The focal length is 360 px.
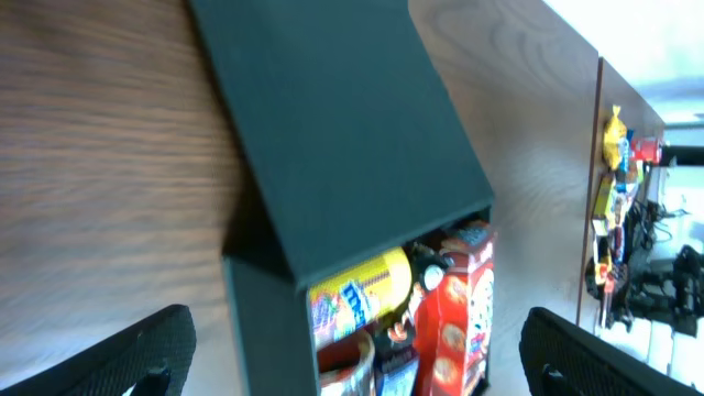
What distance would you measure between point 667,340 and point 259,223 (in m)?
1.591

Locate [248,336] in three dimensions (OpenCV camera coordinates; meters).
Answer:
(-0.066, 0.085, 0.219)

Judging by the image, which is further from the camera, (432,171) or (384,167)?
(432,171)

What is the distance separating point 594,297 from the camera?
3.322 ft

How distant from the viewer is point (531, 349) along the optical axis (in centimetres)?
8.8

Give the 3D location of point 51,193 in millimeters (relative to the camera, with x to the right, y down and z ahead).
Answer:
(-137, -3, 159)

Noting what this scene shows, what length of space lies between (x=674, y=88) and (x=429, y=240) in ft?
4.857

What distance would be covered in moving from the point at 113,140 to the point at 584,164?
0.918m

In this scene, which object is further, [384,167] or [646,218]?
[646,218]

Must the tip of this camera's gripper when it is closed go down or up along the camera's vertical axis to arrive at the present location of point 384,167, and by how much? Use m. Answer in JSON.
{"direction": "up", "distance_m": 0.053}

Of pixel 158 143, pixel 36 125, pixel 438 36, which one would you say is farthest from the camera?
pixel 438 36

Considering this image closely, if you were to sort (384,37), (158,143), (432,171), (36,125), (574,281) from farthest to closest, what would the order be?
(574,281) > (384,37) > (432,171) > (158,143) > (36,125)

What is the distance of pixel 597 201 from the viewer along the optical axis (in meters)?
0.911

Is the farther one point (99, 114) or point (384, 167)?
point (384, 167)

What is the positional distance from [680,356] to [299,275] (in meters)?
1.625

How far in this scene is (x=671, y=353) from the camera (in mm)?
1224

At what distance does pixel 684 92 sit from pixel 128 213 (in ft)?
5.867

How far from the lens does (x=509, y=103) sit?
49.9cm

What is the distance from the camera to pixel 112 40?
0.170 metres

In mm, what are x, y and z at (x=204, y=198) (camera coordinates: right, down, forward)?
(-88, 0, 208)

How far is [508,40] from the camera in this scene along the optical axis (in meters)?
0.477

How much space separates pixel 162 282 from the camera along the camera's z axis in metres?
0.196

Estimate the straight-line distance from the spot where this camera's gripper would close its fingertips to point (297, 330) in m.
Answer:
0.093

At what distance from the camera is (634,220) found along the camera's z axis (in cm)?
121.2

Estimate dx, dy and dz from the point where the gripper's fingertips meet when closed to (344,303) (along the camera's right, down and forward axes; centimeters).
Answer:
(-0.5, 2.7, 11.2)

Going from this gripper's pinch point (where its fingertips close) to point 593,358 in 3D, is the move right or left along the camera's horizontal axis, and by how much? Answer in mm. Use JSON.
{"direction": "right", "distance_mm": 46}

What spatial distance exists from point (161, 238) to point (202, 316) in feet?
0.182
